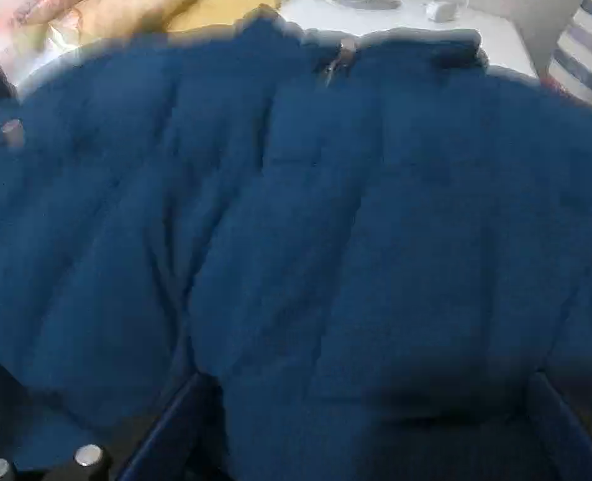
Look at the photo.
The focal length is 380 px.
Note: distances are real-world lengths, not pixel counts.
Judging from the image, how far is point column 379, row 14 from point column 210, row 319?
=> Roughly 29.9 inches.
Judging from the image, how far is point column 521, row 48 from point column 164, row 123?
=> Roughly 29.7 inches.
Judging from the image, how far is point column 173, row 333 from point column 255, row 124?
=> Roughly 4.3 inches.
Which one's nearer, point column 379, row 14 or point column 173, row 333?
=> Point column 173, row 333.
